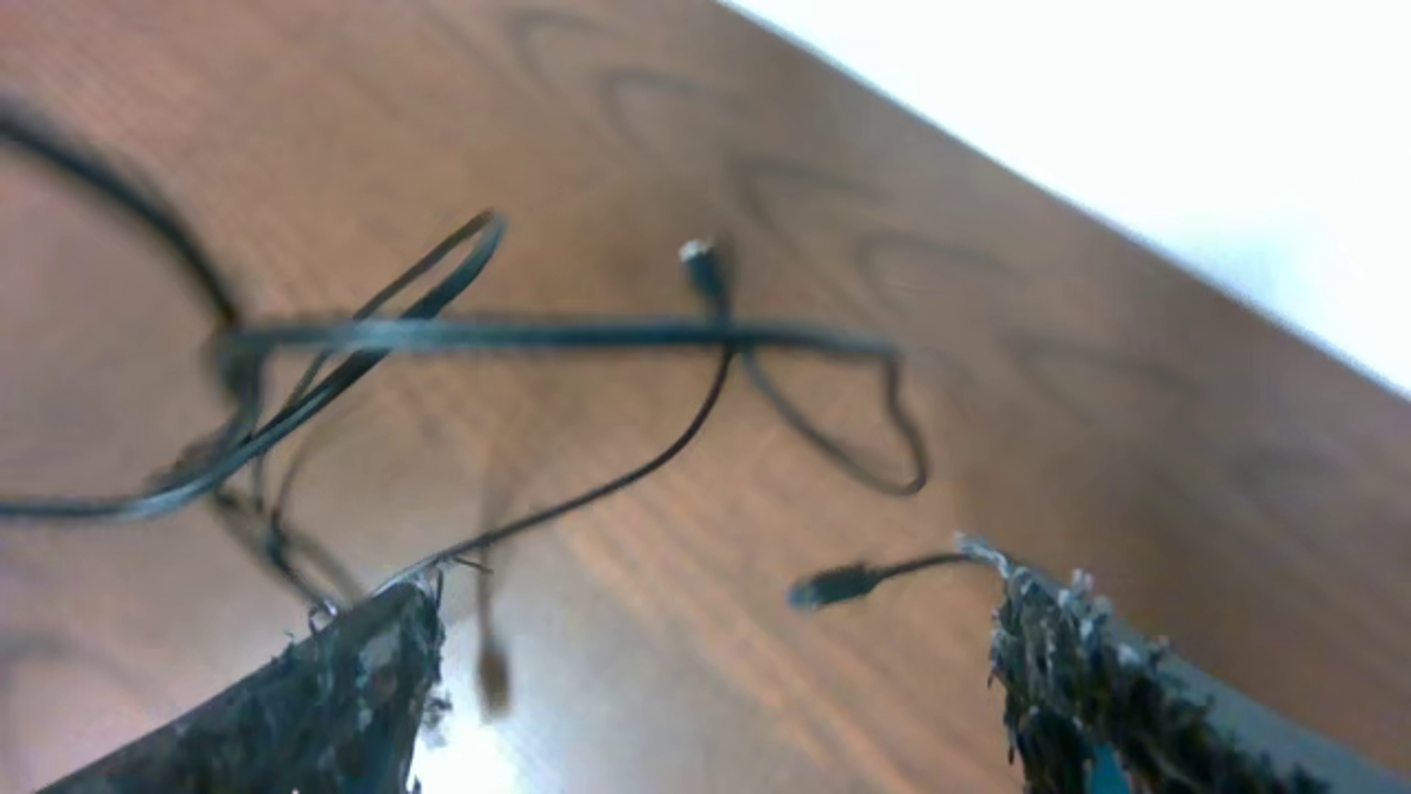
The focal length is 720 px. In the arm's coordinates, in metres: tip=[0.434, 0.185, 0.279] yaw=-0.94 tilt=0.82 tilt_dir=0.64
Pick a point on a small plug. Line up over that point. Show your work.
Small plug: pixel (845, 583)
Going straight down, the gripper lands at: (703, 682)
Error right in the image ≈ 0.073 m
Error up in the image ≈ 0.048 m
Image right, in the arm's axes = (cos(yaw), sin(yaw)) = (cos(-0.94), sin(-0.94)) = (0.590, -0.808)
Image up, in the arm's axes = (-sin(yaw), cos(yaw)) = (0.808, 0.590)
Move = error right × image right + error up × image up = 0.073 × (0.590, -0.808) + 0.048 × (0.808, 0.590) = (0.082, -0.031) m
Goal = tip + move = (0.434, 0.185) + (0.082, -0.031) = (0.516, 0.154) m
Length of the move = √(0.082² + (-0.031)²) = 0.088 m
Already lined up (within 0.02 m)? 0.088 ≥ 0.02, so no
